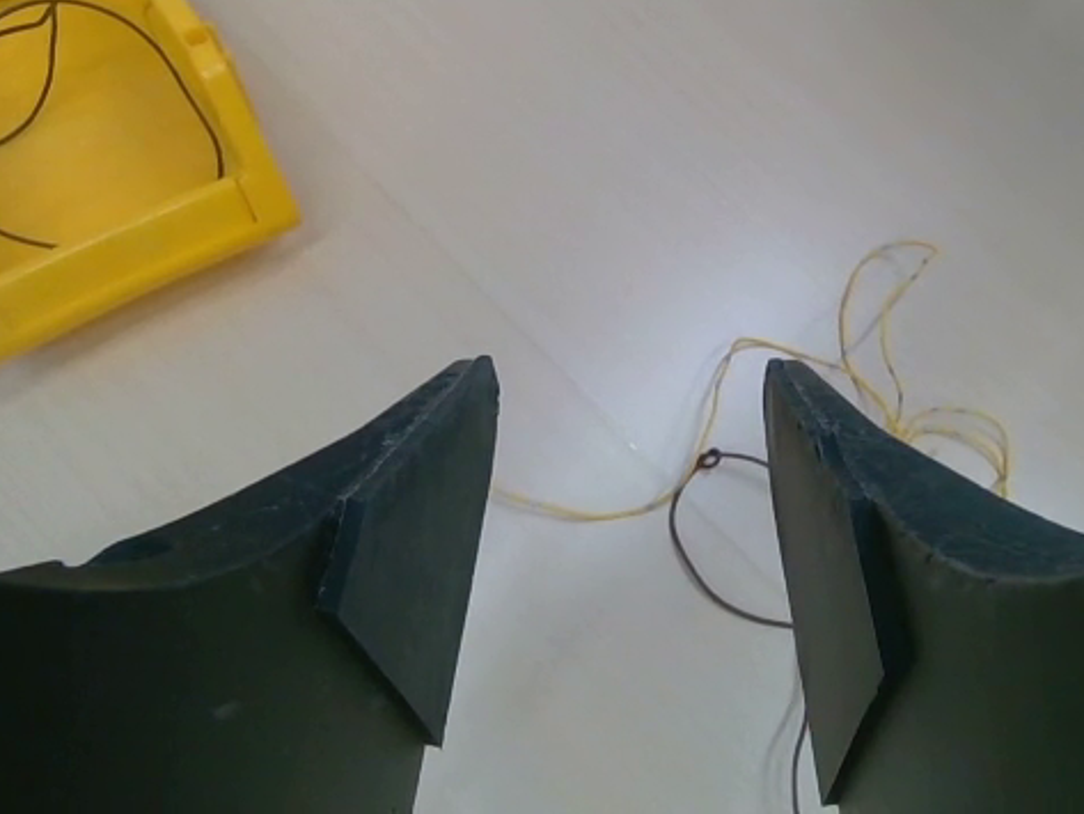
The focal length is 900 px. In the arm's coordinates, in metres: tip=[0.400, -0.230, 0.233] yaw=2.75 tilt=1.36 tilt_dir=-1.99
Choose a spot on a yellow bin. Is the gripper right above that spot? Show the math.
Yellow bin: at (99, 166)
Going straight down, the gripper lands at: (568, 572)
Error right in the picture ≈ -0.202 m
Error up in the picture ≈ 0.154 m
Picture right, in the arm's axes = (cos(yaw), sin(yaw)) = (cos(2.75), sin(2.75)) = (-0.924, 0.382)
Picture up, in the arm's axes = (-sin(yaw), cos(yaw)) = (-0.382, -0.924)
Move = error right × picture right + error up × picture up = -0.202 × (-0.924, 0.382) + 0.154 × (-0.382, -0.924) = (0.128, -0.219) m
Target = tip + move = (0.400, -0.230) + (0.128, -0.219) = (0.528, -0.449) m
Length of the move = √(0.128² + (-0.219)²) = 0.254 m
Lined up (within 0.02 m)? 0.254 ≥ 0.02, so no
